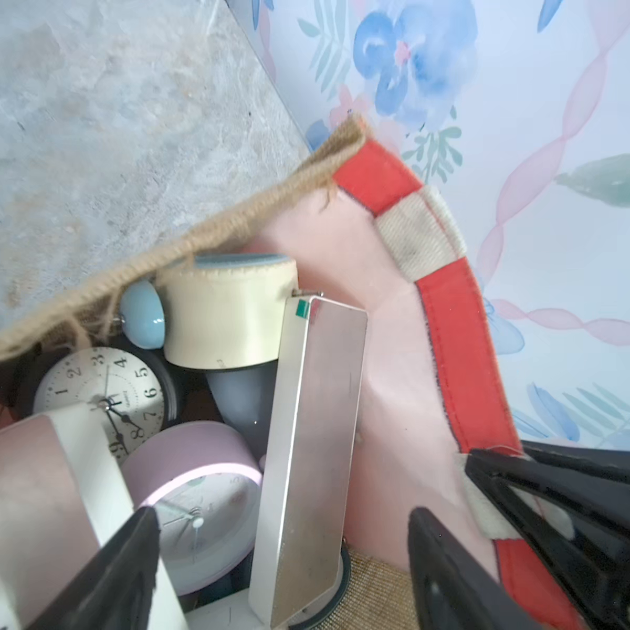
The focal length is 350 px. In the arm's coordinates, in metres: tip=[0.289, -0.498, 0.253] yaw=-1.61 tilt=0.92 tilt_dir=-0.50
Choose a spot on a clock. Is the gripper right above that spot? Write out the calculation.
Clock: pixel (121, 377)
Going straight down, the gripper lands at: (191, 485)
Offset right in the picture ≈ -0.036 m
Offset up in the picture ≈ 0.054 m
Picture right, in the arm's axes = (cos(yaw), sin(yaw)) = (cos(-1.61), sin(-1.61)) = (-0.039, -0.999)
Picture up, in the arm's axes = (-sin(yaw), cos(yaw)) = (0.999, -0.039)
Move = offset right × picture right + offset up × picture up = -0.036 × (-0.039, -0.999) + 0.054 × (0.999, -0.039) = (0.055, 0.034) m
Goal = tip + move = (0.289, -0.498) + (0.055, 0.034) = (0.344, -0.464) m
Distance to move = √(0.055² + 0.034²) = 0.065 m
Lined up (within 0.02 m)? 0.065 ≥ 0.02, so no
